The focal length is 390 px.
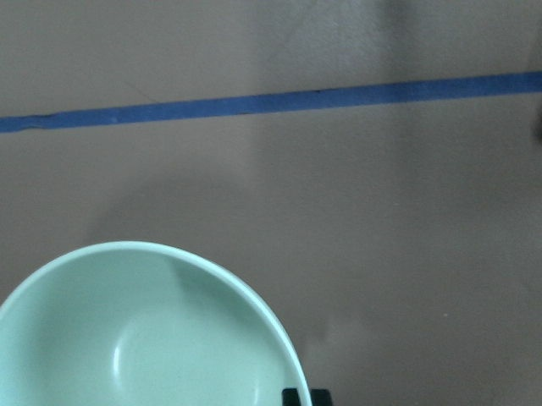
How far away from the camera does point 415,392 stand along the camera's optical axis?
206mm

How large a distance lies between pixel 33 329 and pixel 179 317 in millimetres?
67

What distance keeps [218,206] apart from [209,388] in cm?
9.9

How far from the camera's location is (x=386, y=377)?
0.21 metres

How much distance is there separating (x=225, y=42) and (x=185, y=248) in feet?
0.42

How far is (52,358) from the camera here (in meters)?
0.19

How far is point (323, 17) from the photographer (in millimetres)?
225

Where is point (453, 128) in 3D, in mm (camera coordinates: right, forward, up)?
(96, 207, 39)

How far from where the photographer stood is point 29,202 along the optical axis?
0.868 ft

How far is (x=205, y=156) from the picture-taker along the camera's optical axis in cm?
23.8

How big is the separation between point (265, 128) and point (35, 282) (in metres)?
0.14

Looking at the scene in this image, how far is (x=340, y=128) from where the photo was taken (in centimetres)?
22.0

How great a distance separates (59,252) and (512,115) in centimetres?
28.1

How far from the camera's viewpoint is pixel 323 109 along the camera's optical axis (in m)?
0.22

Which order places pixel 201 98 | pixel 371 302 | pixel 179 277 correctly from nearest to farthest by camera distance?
pixel 179 277
pixel 371 302
pixel 201 98

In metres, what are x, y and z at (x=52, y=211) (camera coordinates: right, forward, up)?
(-0.146, 0.260, -0.007)

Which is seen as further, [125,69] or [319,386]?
[125,69]

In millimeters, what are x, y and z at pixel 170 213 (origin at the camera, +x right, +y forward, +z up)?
(-63, 241, -7)

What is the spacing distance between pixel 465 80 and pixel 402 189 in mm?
66

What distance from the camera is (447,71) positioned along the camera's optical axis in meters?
0.21

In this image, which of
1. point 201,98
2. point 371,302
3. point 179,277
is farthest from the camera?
point 201,98

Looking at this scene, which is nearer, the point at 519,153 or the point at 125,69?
the point at 519,153

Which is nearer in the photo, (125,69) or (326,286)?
(326,286)
